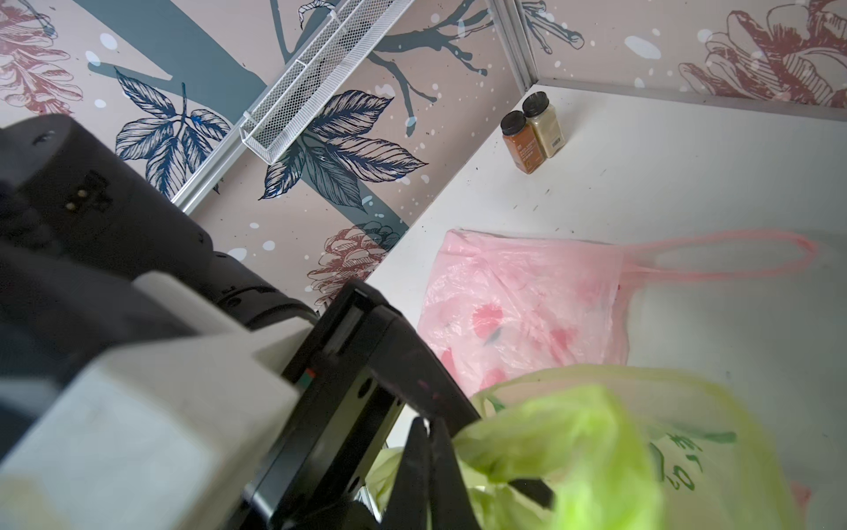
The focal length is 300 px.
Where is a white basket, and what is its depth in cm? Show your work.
Location: (360, 23)
Edge pixels: (303, 50), (342, 83)
Apparent span = sqrt((342 - 303)**2 + (83 - 50)**2) = 51 px
True span ~ 8.8 cm
Depth = focal length * true span / apparent span = 300 * 8.8 / 51 = 51.8 cm
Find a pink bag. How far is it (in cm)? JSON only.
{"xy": [525, 302], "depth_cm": 46.9}
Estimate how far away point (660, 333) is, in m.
0.36
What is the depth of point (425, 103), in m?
0.67
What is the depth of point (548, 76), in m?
0.71
